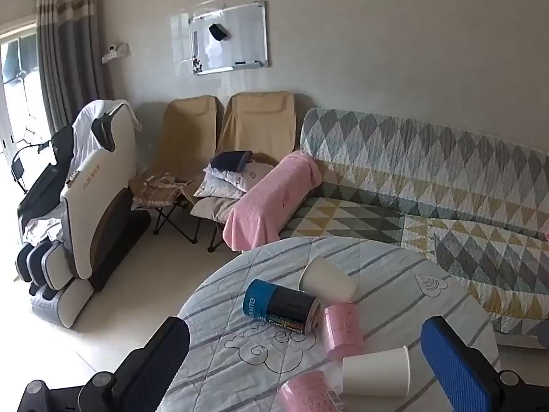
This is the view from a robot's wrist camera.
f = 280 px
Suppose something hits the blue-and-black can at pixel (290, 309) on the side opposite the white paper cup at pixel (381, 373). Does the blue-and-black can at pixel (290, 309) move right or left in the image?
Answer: right
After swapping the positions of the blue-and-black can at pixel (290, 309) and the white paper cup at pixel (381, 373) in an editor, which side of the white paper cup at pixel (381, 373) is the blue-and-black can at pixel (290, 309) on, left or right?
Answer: right
